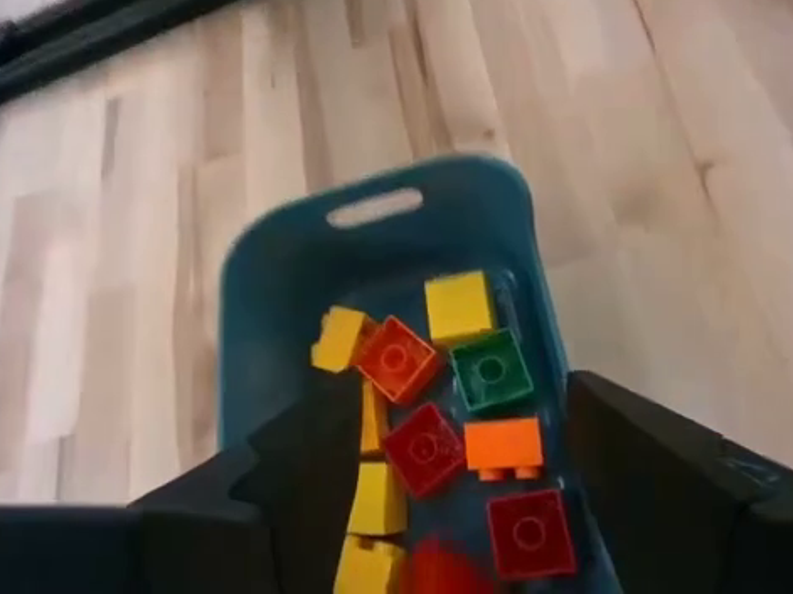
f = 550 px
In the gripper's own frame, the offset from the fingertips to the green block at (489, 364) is 23 millimeters right, 62 millimeters down and 135 millimeters forward.
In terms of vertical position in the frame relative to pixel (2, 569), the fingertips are further up.
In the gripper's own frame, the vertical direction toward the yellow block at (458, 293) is down.
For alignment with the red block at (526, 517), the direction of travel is right.
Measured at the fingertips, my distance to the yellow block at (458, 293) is 155 millimeters.
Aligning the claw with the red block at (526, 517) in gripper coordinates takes 35 millimeters right and 109 millimeters down.
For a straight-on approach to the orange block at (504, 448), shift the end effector 27 millimeters right and 85 millimeters down.
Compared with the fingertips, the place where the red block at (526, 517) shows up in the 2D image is lower.
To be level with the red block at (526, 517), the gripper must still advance 86 millimeters.
